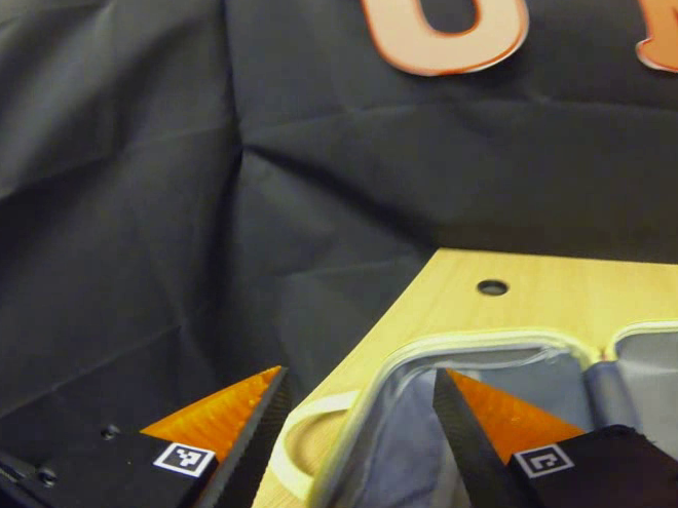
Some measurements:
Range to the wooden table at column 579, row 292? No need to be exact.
42cm.

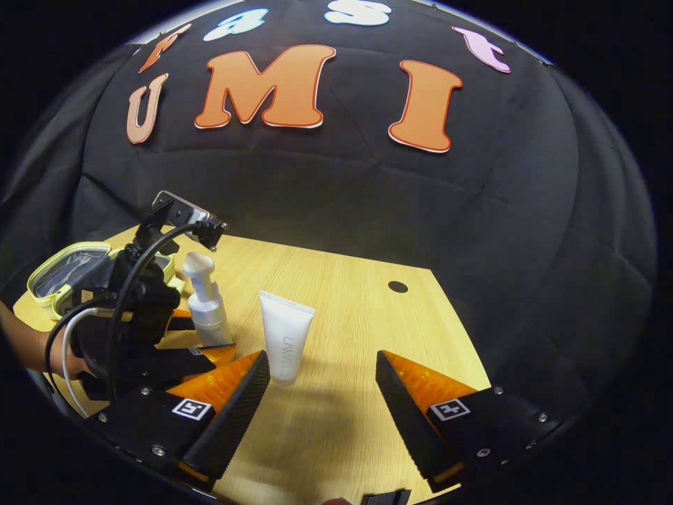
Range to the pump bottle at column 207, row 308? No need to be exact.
22cm.

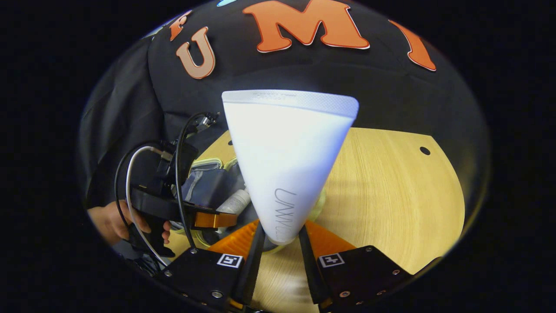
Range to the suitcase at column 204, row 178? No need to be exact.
40cm.

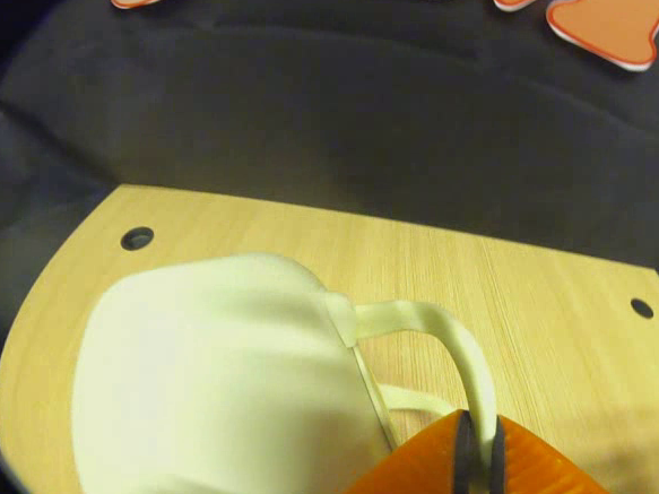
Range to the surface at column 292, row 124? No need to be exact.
48cm.

